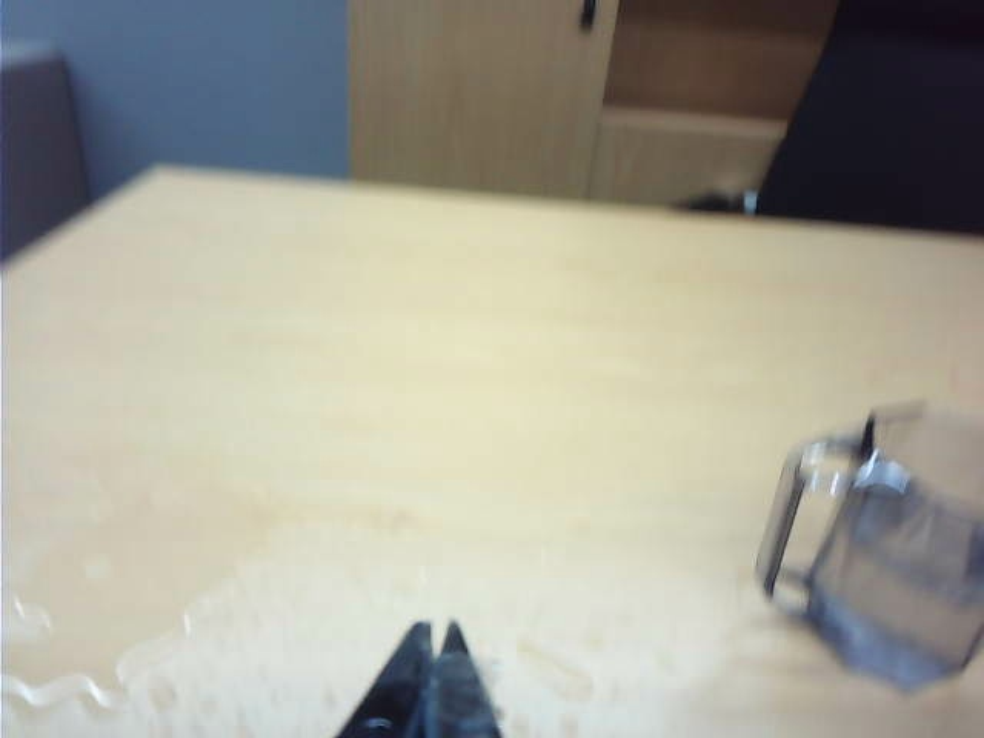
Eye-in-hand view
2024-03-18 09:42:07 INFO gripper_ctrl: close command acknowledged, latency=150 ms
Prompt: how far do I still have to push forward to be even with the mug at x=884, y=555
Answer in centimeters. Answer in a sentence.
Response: The approach-axis offset between the TCP and the mug at x=884, y=555 is 14.2 cm.

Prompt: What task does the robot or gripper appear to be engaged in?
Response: Cleaning up a spill on a table

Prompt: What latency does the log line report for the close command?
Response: 150 ms

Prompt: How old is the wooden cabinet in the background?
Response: The age of the cabinet cannot be determined from the photo.

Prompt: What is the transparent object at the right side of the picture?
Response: A clear mug with a handle

